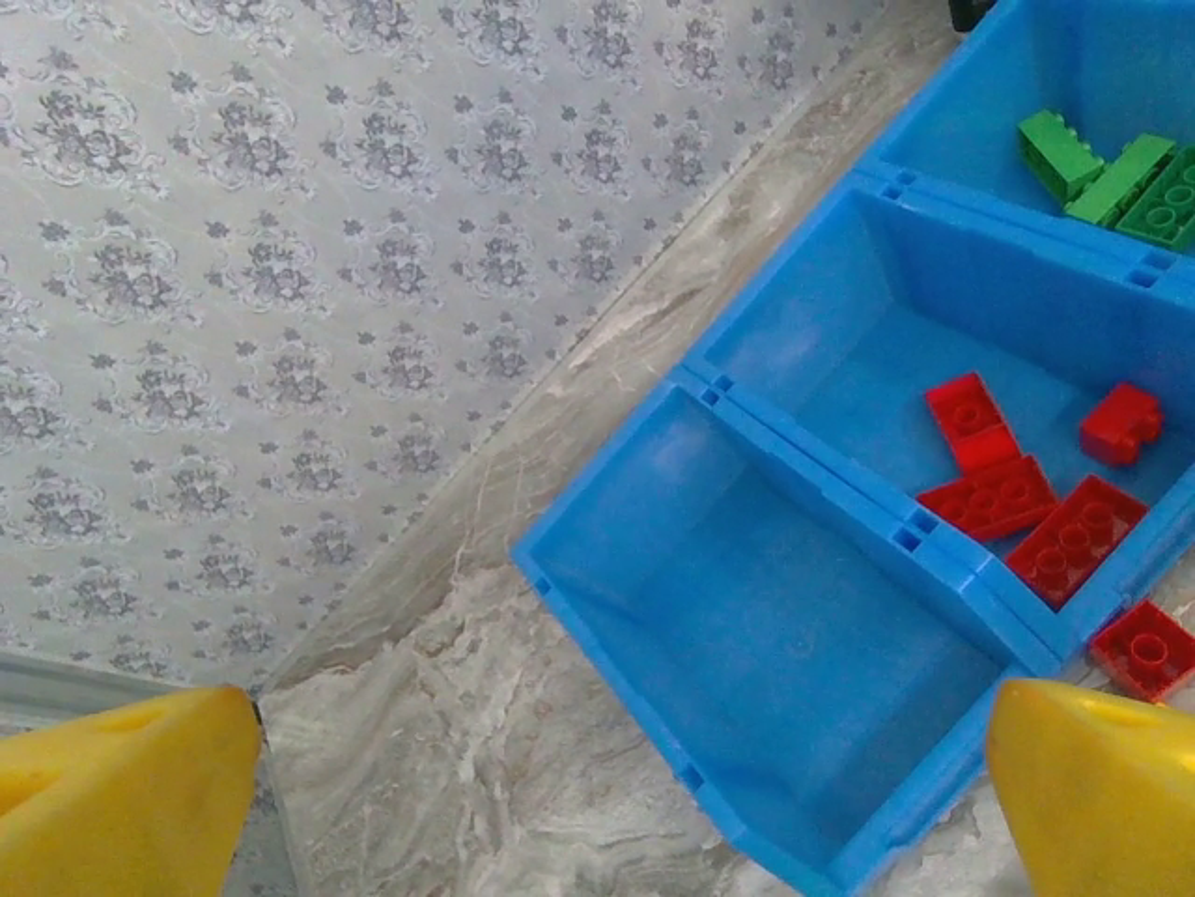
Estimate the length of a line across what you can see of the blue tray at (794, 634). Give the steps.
Actual size ≈ 25.0 cm
Opposite edges: (604, 448), (954, 798)
Size in the image = √((954 − 604)² + (798 − 448)²) = 495 px
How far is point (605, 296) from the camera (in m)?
0.669
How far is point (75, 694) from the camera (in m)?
0.578
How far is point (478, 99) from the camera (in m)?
0.519
